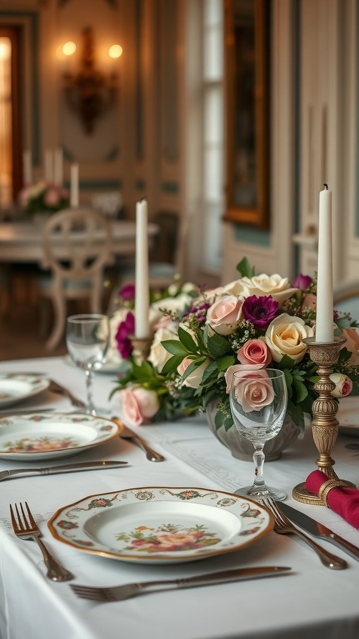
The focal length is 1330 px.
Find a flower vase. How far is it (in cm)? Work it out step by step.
Location: (246, 445)
Opposite edges: (210, 429), (290, 445)
Apparent span = sqrt((290 - 210)**2 + (445 - 429)**2) = 82 px
Physical span ~ 11.7 cm
Depth = focal length * physical span / apparent span = 1330 * 11.7 / 82 = 189.8 cm
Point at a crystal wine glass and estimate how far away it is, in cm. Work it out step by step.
Location: (258, 419)
Opposite edges: (257, 370), (260, 500)
Apparent span = sqrt((260 - 257)**2 + (500 - 370)**2) = 130 px
Physical span ~ 16.5 cm
Depth = focal length * physical span / apparent span = 1330 * 16.5 / 130 = 168.8 cm
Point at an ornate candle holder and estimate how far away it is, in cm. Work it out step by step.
Location: (324, 415)
Opposite edges: (318, 505), (326, 342)
Apparent span = sqrt((326 - 318)**2 + (505 - 342)**2) = 163 px
Physical span ~ 21.6 cm
Depth = focal length * physical span / apparent span = 1330 * 21.6 / 163 = 176.2 cm
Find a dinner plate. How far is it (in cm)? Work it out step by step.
Location: (161, 525)
Opposite edges: (48, 525), (272, 523)
Apparent span = sqrt((272 - 48)**2 + (525 - 523)**2) = 224 px
Physical span ~ 27.8 cm
Depth = focal length * physical span / apparent span = 1330 * 27.8 / 224 = 165.1 cm
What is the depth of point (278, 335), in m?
1.86
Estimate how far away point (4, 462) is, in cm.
197.6
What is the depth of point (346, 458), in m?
1.96
